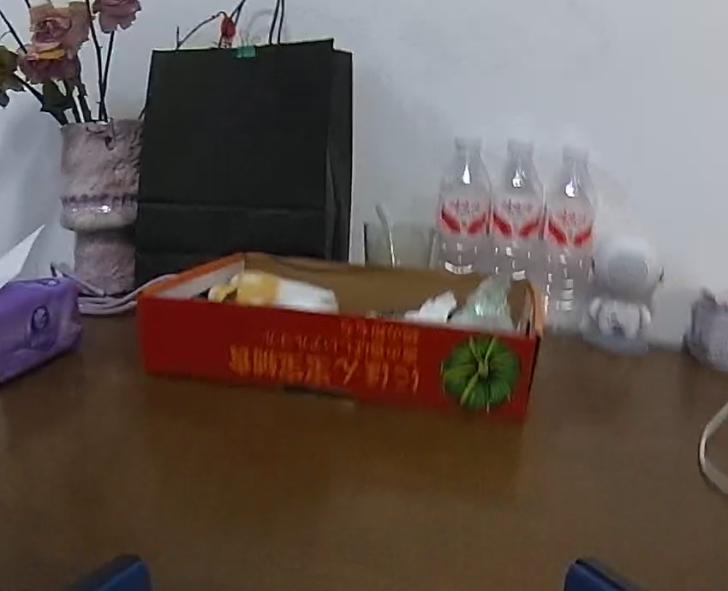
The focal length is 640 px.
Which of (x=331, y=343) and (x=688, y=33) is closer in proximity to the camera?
(x=331, y=343)

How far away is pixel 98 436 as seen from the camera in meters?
0.41

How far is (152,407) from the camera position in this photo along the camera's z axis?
0.46m

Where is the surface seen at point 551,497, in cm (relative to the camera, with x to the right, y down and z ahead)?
(11.5, 12.0, 36.2)

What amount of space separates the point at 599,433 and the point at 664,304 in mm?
361

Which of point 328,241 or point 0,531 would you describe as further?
point 328,241

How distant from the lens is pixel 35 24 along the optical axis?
0.65 meters

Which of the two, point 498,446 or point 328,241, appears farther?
point 328,241

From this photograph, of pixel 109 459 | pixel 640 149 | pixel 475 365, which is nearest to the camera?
pixel 109 459

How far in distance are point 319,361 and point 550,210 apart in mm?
369

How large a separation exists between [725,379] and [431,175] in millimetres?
427

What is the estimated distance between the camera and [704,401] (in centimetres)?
54.2

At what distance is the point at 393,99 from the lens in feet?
2.57

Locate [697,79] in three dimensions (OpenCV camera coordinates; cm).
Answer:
(40.3, -28.3, 67.9)

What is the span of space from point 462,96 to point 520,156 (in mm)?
106

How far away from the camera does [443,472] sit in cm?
38.7

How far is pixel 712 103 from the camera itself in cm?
68.0

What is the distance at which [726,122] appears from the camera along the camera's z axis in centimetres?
67.9

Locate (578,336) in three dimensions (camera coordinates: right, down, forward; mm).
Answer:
(256, 43, 731)

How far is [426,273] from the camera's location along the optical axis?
2.255 feet

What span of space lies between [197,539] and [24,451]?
6.57 inches

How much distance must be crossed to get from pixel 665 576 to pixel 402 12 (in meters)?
0.70

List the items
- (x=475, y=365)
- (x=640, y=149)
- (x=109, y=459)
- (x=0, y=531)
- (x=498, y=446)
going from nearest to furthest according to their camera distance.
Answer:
(x=0, y=531) < (x=109, y=459) < (x=498, y=446) < (x=475, y=365) < (x=640, y=149)
